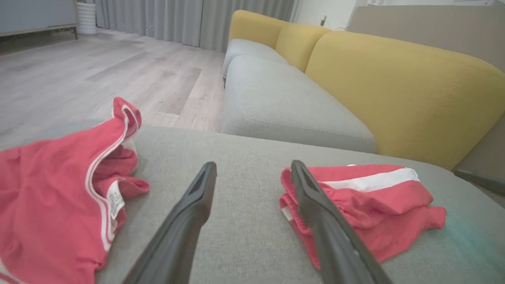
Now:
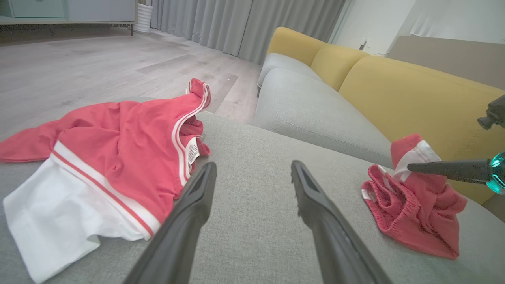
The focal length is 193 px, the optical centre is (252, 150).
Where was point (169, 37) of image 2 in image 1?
[120, 35]
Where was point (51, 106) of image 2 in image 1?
out of view
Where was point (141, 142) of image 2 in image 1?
[48, 201]
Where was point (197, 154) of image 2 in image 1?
[120, 203]
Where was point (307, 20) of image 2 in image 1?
[265, 0]
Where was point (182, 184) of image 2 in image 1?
[105, 249]
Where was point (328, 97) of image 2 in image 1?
[294, 81]
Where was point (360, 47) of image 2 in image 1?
[321, 23]
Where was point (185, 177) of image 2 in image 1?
[107, 239]
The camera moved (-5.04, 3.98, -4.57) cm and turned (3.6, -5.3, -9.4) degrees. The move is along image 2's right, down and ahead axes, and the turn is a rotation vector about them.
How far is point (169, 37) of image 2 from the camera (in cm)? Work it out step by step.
Match in image 1: (120, 35)
Lens distortion: too large to triangulate
Depth by eye ≈ 307.2 cm
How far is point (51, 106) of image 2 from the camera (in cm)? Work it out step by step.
Match in image 1: out of view, so can't triangulate
Depth by eye ≈ 85.8 cm
